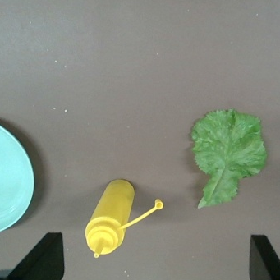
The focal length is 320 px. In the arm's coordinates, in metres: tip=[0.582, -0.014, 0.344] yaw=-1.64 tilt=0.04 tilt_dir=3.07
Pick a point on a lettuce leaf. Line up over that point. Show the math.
Lettuce leaf: at (227, 153)
Where the gripper would land: (172, 129)
Gap right in the image: about 0.088 m
Gap up in the image: about -0.038 m
Image right, in the arm's axes = (cos(yaw), sin(yaw)) = (cos(-1.64), sin(-1.64)) = (-0.069, -0.998)
Image up, in the arm's axes = (-sin(yaw), cos(yaw)) = (0.998, -0.069)
Move = gap right * image right + gap up * image up = 0.088 * (-0.069, -0.998) + (-0.038) * (0.998, -0.069) = (-0.044, -0.085) m
New position = tip + move = (0.582, -0.014) + (-0.044, -0.085) = (0.538, -0.099) m
Length of the move = sqrt((-0.044)^2 + (-0.085)^2) = 0.096 m
Already lined up (within 0.02 m)? 0.096 >= 0.02, so no
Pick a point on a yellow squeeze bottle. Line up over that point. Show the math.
Yellow squeeze bottle: at (110, 218)
Where the gripper would land: (172, 129)
Gap right in the image: about -0.075 m
Gap up in the image: about -0.088 m
Image right, in the arm's axes = (cos(yaw), sin(yaw)) = (cos(-1.64), sin(-1.64)) = (-0.069, -0.998)
Image up, in the arm's axes = (-sin(yaw), cos(yaw)) = (0.998, -0.069)
Move = gap right * image right + gap up * image up = -0.075 * (-0.069, -0.998) + (-0.088) * (0.998, -0.069) = (-0.083, 0.081) m
New position = tip + move = (0.582, -0.014) + (-0.083, 0.081) = (0.499, 0.067) m
Length of the move = sqrt((-0.083)^2 + 0.081^2) = 0.116 m
Already lined up (within 0.02 m)? 0.116 >= 0.02, so no
